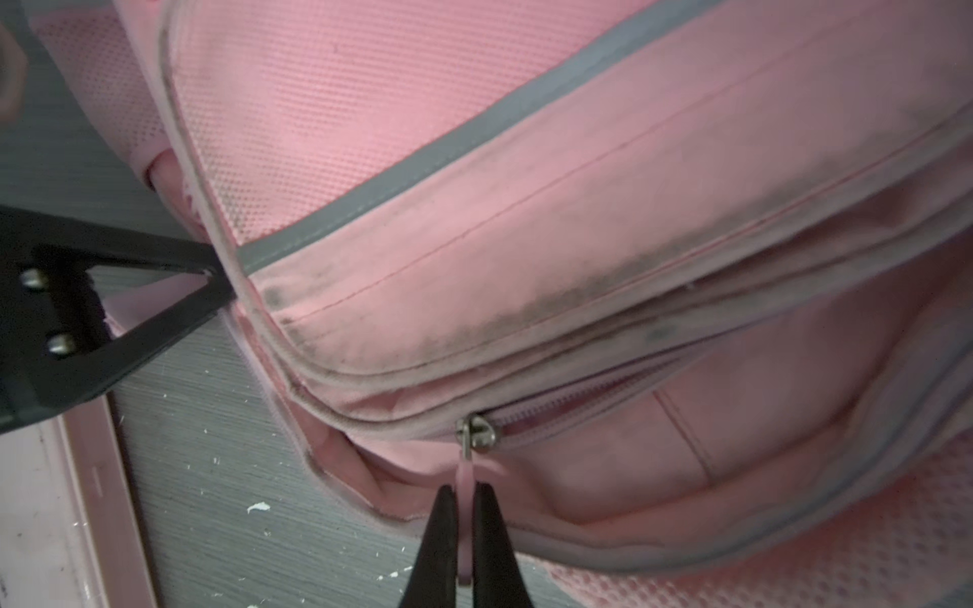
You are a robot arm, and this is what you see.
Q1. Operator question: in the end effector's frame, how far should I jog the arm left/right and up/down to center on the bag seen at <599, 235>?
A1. You'd move 4 cm right and 6 cm up.

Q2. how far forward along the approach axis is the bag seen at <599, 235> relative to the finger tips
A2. Roughly 3 cm.

